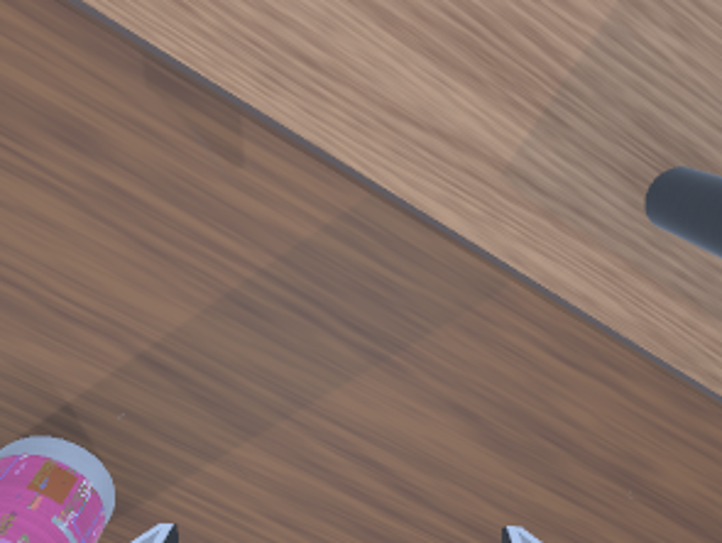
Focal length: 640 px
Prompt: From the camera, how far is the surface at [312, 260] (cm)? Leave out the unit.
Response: 26.7

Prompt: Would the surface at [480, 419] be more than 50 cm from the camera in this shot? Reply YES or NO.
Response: NO

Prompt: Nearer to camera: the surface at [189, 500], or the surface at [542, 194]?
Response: surface at [189, 500]

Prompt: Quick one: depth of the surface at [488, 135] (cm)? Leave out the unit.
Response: 90.9

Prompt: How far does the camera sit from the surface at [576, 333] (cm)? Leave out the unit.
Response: 27.9

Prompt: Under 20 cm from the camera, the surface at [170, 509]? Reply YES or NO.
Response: NO

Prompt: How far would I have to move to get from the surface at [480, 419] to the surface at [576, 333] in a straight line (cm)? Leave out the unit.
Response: 5.7

